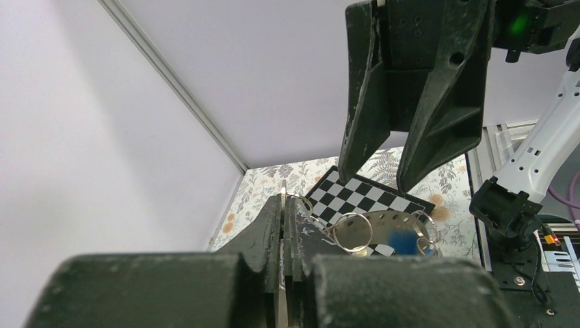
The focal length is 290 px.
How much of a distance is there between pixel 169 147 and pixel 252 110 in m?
0.269

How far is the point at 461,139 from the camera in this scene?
19.5 centimetres

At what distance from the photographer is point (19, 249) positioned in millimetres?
545

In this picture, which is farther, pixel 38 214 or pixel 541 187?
pixel 38 214

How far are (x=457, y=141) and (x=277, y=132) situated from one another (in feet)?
2.541

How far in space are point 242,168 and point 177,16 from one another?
54.3 cm

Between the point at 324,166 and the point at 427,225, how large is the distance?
0.365 metres

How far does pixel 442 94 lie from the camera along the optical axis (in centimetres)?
16.3

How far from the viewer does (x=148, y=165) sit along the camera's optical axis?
0.792m

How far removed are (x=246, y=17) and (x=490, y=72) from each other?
22.40 inches

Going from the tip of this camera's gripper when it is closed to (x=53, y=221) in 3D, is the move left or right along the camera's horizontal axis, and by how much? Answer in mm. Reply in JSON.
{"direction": "left", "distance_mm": 485}

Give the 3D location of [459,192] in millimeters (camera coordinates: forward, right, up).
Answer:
(653, 376, -56)

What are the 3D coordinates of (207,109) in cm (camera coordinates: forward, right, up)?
(95.5, -27.2, 18.7)

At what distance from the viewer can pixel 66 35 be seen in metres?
0.653

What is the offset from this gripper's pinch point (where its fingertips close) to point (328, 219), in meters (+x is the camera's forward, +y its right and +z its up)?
(0.595, 0.096, -0.114)

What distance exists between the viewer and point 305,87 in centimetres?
79.6

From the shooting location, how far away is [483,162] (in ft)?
2.209

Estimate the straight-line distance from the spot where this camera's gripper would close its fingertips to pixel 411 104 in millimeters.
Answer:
131

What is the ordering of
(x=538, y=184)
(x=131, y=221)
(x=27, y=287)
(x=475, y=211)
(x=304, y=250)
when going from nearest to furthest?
(x=304, y=250)
(x=538, y=184)
(x=475, y=211)
(x=27, y=287)
(x=131, y=221)

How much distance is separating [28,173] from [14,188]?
36mm

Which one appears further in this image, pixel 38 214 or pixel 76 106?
pixel 76 106

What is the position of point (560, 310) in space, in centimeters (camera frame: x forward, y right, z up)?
(44.5, 41.0, -21.8)

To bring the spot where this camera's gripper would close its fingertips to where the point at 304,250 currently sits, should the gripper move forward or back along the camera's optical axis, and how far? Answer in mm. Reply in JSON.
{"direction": "back", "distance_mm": 69}

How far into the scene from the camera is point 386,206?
695 mm

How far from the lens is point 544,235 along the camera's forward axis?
20.65 inches

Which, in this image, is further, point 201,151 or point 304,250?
point 201,151

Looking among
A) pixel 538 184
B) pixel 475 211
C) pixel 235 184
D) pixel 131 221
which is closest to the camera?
pixel 538 184
